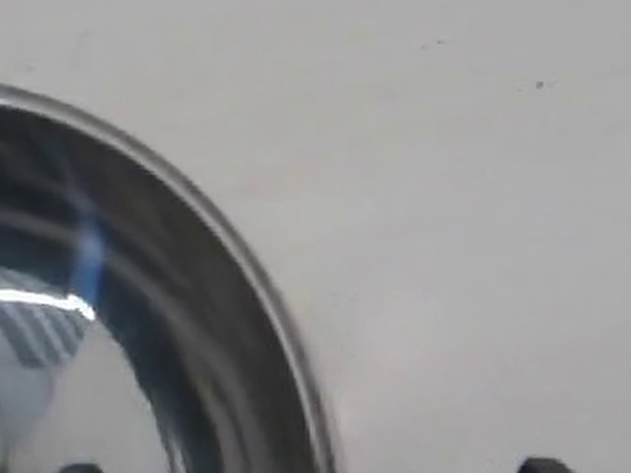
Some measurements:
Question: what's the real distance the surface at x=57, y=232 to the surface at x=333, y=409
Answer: roughly 6.4 cm

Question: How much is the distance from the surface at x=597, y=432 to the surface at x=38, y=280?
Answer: roughly 11.2 cm

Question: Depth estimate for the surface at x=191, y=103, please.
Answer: roughly 21.1 cm

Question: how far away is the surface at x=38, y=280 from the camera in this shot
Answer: roughly 18.5 cm

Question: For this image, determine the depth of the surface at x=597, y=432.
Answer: roughly 17.6 cm

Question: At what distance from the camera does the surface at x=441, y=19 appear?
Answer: roughly 20.8 cm

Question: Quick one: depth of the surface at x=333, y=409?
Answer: roughly 18.6 cm

